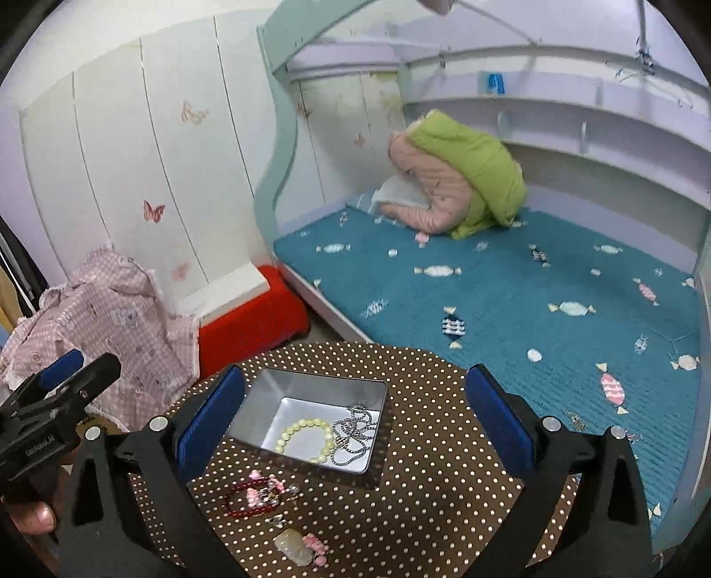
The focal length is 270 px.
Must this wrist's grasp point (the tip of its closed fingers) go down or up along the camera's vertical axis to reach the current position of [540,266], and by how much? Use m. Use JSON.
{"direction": "up", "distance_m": 0.122}

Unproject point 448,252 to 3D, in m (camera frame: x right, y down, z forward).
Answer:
(0.376, -0.149, 1.056)

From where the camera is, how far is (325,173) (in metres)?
1.474

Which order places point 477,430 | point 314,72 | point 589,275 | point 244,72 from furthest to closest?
point 314,72
point 244,72
point 589,275
point 477,430

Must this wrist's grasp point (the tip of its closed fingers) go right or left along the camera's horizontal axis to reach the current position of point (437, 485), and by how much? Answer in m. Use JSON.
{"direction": "right", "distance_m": 0.078}

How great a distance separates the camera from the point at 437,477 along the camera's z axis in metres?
0.213

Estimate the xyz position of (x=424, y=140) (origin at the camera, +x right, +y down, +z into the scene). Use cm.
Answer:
(30.9, -65.9, 106.2)

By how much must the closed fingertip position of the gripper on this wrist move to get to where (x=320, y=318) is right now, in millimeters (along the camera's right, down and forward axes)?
(-191, 123, 1391)

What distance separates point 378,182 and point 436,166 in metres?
0.692

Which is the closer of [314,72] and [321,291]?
[321,291]

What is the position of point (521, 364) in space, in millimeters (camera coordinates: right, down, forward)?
(416, 187, 578)

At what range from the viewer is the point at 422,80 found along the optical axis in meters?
1.347

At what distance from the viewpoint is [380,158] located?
1625 millimetres

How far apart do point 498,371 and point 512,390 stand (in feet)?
0.221

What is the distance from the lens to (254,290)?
120.0cm

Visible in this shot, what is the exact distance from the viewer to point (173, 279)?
47.96 inches

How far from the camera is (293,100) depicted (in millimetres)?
1182

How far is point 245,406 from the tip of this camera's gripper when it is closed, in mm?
188

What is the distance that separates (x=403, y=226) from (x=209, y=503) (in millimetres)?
1294

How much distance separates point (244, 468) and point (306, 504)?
0.288 ft

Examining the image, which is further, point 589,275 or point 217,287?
point 217,287

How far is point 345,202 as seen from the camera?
1622 millimetres

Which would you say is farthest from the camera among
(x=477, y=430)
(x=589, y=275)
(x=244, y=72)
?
(x=244, y=72)

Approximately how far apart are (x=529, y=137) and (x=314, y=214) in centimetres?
127.2

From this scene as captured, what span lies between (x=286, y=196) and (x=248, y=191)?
0.218m

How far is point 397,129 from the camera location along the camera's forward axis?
5.242 feet

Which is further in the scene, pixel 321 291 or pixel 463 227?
pixel 463 227
